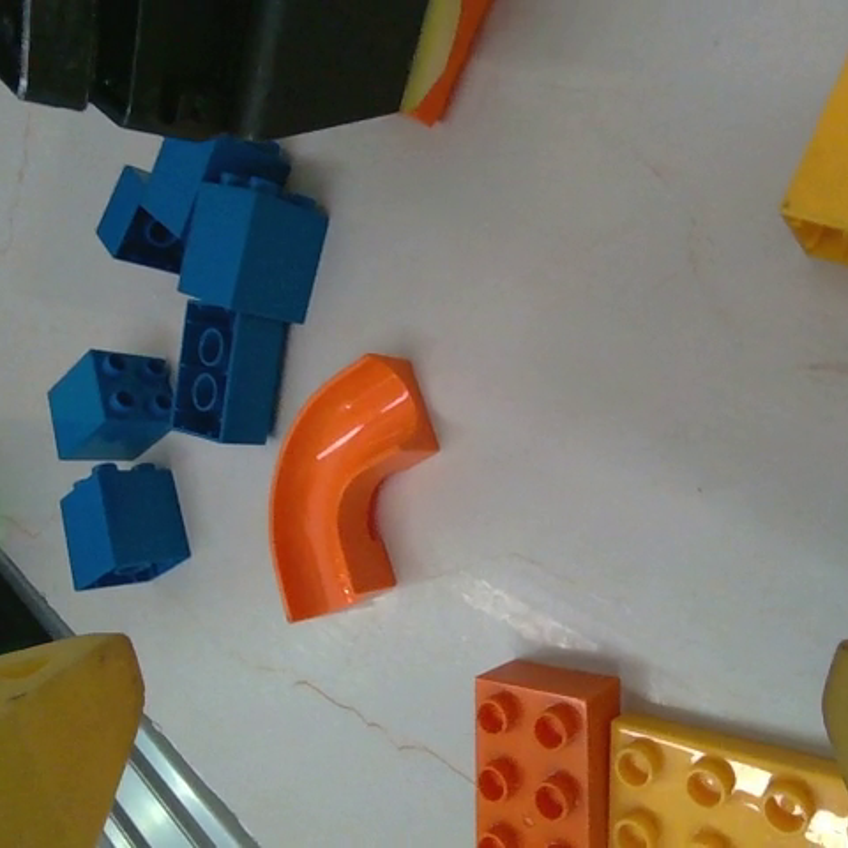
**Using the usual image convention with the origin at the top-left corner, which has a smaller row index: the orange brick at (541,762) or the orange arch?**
The orange arch

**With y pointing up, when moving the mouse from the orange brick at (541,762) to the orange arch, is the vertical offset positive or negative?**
Positive

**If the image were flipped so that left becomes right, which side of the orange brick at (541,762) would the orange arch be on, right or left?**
Right

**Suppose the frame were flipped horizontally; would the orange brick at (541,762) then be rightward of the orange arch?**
No

